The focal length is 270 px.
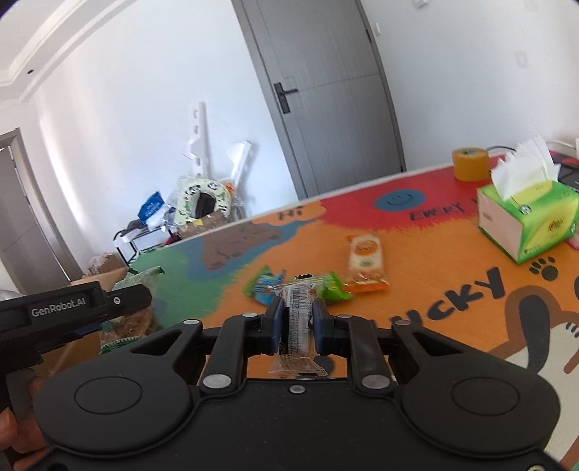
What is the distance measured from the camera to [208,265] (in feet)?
1.515

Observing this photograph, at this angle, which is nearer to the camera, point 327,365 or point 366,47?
point 327,365

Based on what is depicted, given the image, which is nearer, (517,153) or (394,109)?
(517,153)

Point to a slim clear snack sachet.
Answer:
(298, 326)

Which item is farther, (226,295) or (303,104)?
(303,104)

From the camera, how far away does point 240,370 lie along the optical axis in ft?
0.204

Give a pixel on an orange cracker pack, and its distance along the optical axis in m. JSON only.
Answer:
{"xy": [366, 263], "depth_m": 0.294}

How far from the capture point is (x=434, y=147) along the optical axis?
1.318m

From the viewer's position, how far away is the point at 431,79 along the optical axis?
1040 mm

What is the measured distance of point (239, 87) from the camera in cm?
164.0

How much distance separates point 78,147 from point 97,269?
1.139 m

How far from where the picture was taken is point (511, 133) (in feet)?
2.122

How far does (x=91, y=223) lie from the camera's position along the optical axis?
81.67 inches

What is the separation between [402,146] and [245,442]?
2.095m

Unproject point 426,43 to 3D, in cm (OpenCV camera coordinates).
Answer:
(60.3, -91.0, 91.6)

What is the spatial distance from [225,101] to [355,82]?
0.919 m

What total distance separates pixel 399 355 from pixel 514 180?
288 millimetres

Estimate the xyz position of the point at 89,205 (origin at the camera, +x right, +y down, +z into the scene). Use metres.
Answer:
(-1.972, -0.312, 1.990)

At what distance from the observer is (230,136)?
5.890 ft
